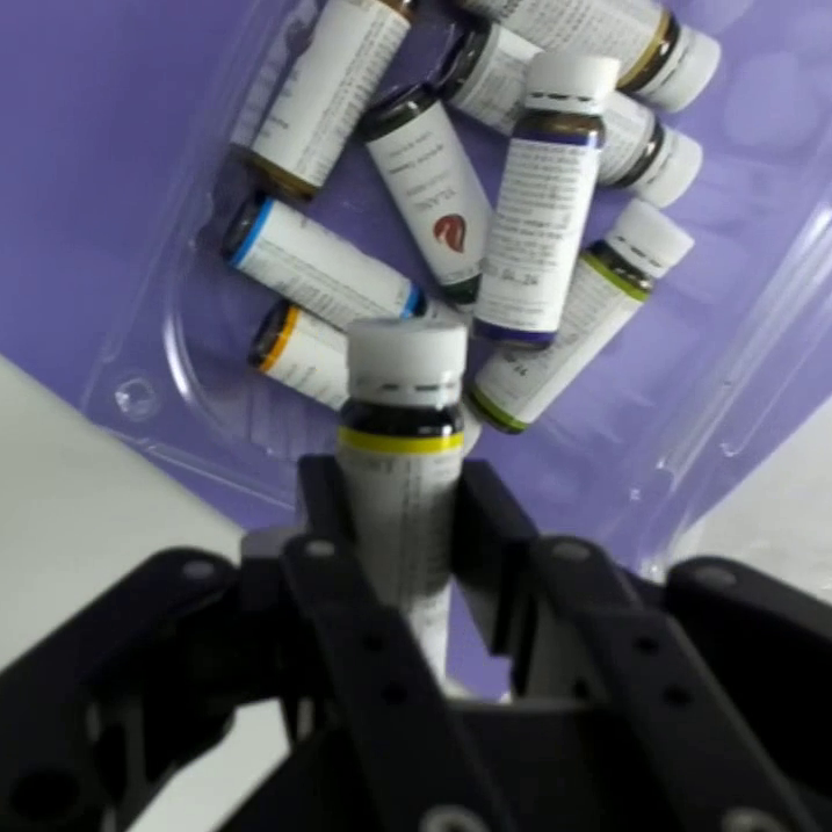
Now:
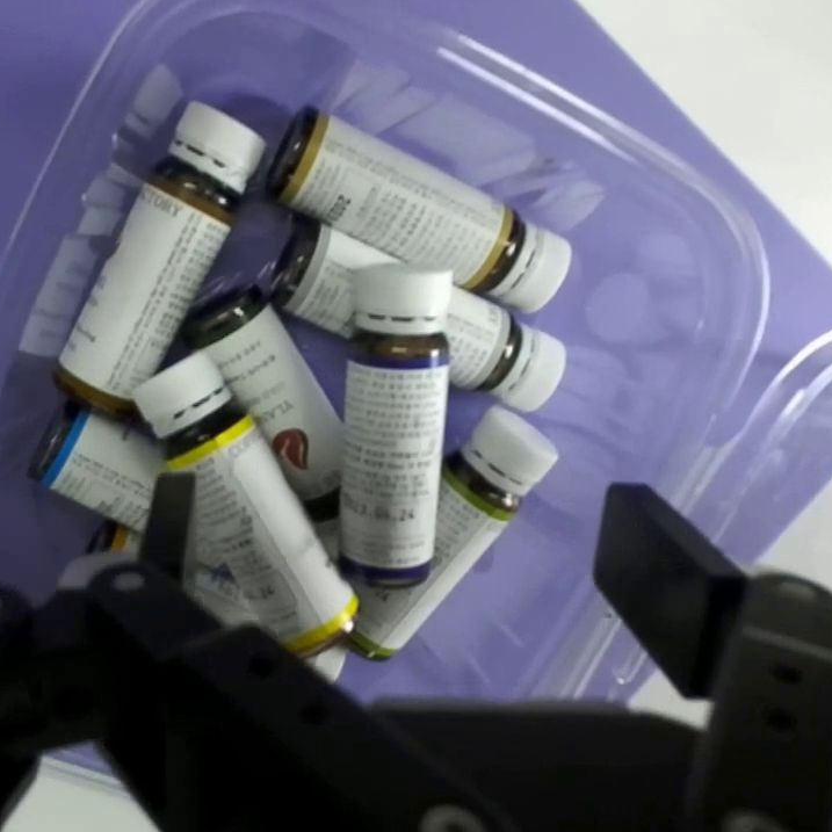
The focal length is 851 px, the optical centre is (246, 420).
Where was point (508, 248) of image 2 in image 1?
[662, 47]
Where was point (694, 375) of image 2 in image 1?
[823, 176]
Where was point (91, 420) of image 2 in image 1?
[276, 205]
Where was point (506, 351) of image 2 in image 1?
[648, 148]
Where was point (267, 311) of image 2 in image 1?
[437, 104]
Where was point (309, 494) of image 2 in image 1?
[462, 276]
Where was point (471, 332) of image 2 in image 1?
[620, 124]
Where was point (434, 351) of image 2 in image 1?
[592, 131]
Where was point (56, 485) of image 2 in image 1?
[242, 265]
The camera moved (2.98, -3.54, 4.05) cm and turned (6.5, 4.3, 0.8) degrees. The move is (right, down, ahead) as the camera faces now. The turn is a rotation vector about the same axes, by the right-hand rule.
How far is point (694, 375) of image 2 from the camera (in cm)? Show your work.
In image 1: (823, 176)
Lens distortion: small
With the camera's turn undone = (823, 176) rotated by (-6.5, -4.3, -0.8) degrees = (719, 279)
Disparity in y = 279 - 375 = -96 px
Pixels from centre = 279 - 420 = -141 px
Depth = (focal length × move down - pixels from centre × move ahead) / disparity = (851 × (-3.54) - (-141) × 4.05) / (-96) = (-3012.54 - (-571.05)) / (-96) = -2441.49 / (-96) = 25.4 cm
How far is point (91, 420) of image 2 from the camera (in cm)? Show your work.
In image 1: (276, 205)
Lens distortion: small
With the camera's turn undone = (276, 205) rotated by (-6.5, -4.3, -0.8) degrees = (210, 305)
Disparity in x = 210 - 91 = 119 px
Pixels from centre = 210 - 246 = -36 px
Depth = (focal length × move right - pixels from centre × move ahead) / disparity = (851 × 2.98 - (-36) × 4.05) / 119 = (2535.98 - (-145.8)) / 119 = 2681.78 / 119 = 22.5 cm
